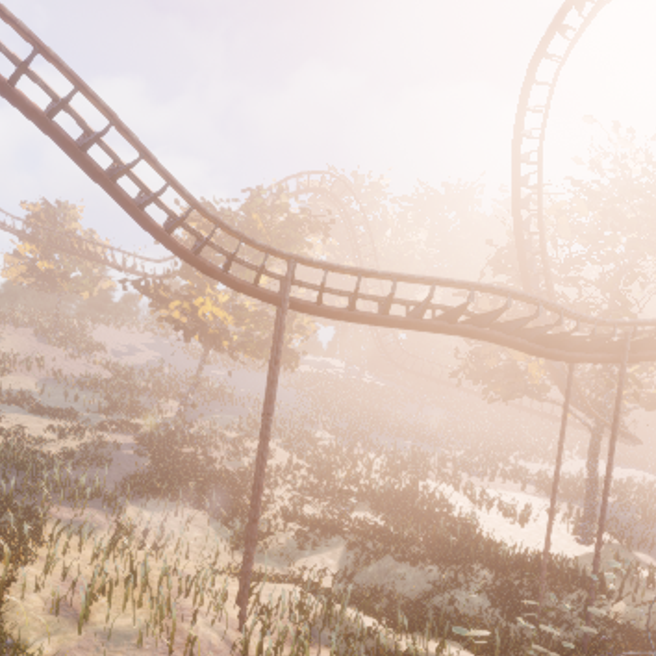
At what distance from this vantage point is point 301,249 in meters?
36.1

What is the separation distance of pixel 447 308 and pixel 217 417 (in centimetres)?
2856

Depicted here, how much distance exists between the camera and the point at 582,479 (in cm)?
4641

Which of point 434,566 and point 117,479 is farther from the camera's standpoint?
point 117,479

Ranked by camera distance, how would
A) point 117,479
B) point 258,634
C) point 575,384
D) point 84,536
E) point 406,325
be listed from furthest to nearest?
point 575,384 → point 117,479 → point 84,536 → point 406,325 → point 258,634

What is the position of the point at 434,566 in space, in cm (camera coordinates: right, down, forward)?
(390, 888, 2130)

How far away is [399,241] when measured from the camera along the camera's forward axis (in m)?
74.7

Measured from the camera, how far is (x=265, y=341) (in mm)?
35216

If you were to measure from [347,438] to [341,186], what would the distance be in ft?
142

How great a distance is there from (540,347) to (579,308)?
15.1 m

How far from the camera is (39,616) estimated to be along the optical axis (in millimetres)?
11441

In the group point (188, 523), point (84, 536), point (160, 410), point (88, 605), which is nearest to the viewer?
point (88, 605)

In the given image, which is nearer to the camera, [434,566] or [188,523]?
[434,566]

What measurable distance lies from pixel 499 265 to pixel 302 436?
16.6 meters

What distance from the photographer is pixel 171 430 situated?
35.8 meters

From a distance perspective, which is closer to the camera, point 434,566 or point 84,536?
point 84,536

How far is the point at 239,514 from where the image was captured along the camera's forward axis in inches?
967

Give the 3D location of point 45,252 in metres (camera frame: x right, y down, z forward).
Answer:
(-25.50, -6.50, 52.66)

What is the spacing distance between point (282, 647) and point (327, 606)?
255 centimetres

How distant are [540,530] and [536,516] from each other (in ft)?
3.21

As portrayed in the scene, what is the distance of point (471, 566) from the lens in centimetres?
2177

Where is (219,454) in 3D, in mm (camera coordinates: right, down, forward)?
(-6313, 7393, 32977)

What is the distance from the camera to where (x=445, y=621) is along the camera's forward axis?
17.2 m
